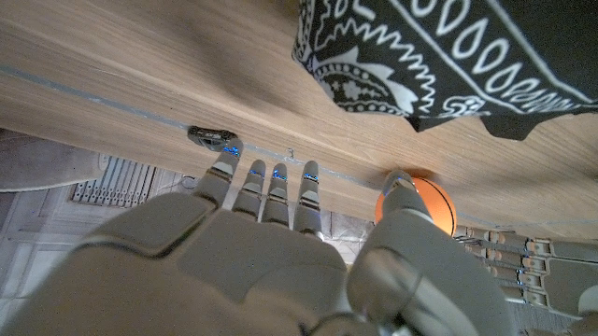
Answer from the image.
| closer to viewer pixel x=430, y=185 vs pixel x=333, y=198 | pixel x=430, y=185 |
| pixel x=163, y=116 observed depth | 28.8 cm |
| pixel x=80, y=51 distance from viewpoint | 20.5 cm |
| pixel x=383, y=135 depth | 25.2 cm |
